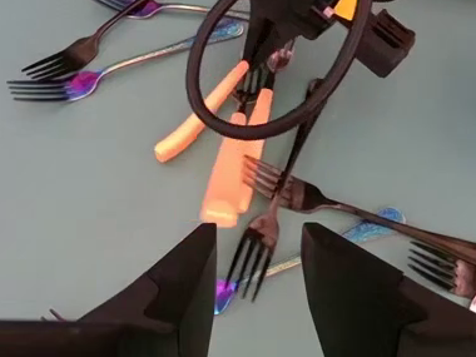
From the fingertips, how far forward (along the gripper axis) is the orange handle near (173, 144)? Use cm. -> 19.0 centimetres
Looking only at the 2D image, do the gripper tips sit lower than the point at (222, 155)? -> Yes
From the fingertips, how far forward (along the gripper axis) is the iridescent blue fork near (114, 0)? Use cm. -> 30.5 centimetres
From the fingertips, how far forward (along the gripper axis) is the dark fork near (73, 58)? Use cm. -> 25.4 centimetres
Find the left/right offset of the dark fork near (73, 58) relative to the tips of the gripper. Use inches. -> Left: 5.3 inches
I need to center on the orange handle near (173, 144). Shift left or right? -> Left
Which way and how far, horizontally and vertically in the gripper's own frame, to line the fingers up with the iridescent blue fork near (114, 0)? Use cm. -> Left: 10.9 centimetres, then up: 7.4 centimetres
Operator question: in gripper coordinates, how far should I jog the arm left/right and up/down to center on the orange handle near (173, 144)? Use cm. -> Left: 4.5 centimetres, then down: 3.0 centimetres
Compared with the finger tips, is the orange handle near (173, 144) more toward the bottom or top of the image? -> Top
